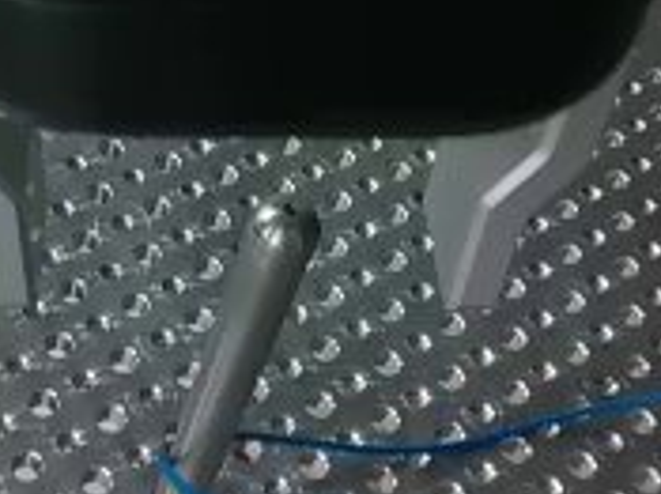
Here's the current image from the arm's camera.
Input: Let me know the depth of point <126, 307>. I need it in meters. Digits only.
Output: 0.353
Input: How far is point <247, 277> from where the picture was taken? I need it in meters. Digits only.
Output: 0.193
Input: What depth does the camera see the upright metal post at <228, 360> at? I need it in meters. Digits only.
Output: 0.212
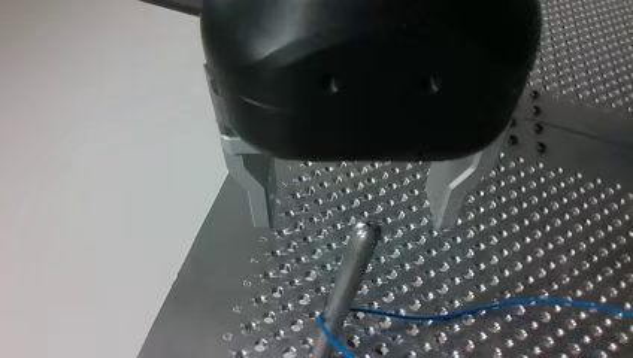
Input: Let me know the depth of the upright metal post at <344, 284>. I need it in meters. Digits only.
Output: 0.212
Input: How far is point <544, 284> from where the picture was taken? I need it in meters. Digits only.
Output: 0.366
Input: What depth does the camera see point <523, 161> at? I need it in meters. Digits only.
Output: 0.455
